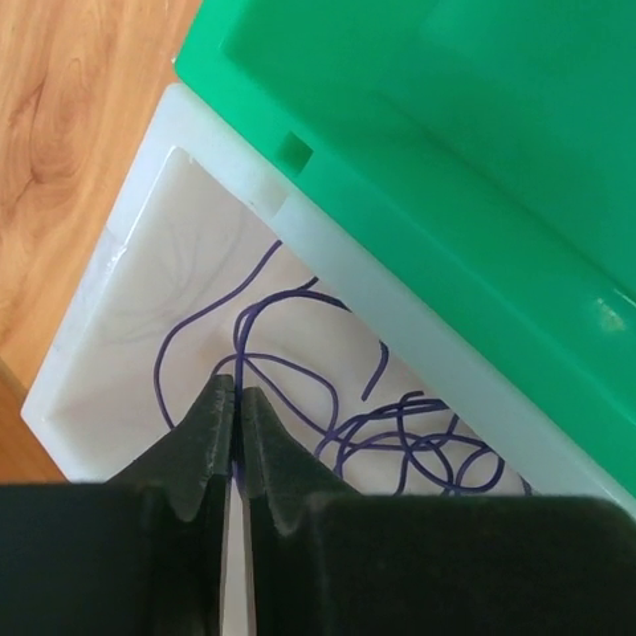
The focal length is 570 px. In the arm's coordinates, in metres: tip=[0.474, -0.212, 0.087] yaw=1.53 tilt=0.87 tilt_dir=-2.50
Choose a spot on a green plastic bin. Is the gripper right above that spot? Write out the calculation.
Green plastic bin: pixel (537, 145)
Where the gripper would land: (344, 347)
Offset right in the image ≈ 0.052 m
Offset up in the image ≈ 0.064 m
Image right, in the arm's axes = (cos(yaw), sin(yaw)) = (cos(1.53), sin(1.53)) = (0.041, 0.999)
Image up, in the arm's axes = (-sin(yaw), cos(yaw)) = (-0.999, 0.041)
Move = offset right × image right + offset up × image up = 0.052 × (0.041, 0.999) + 0.064 × (-0.999, 0.041) = (-0.062, 0.055) m
Goal = tip + move = (0.474, -0.212) + (-0.062, 0.055) = (0.412, -0.157) m
Distance to move = √((-0.062)² + 0.055²) = 0.083 m
Lined up (within 0.02 m)? 0.083 ≥ 0.02, so no
